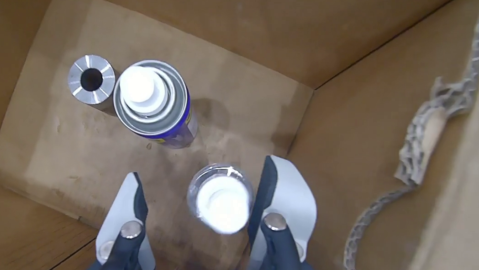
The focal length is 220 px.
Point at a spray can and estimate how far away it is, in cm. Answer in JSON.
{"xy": [152, 94], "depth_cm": 11.0}
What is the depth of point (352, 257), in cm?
9.9
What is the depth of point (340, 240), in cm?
11.0
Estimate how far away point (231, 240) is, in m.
0.232
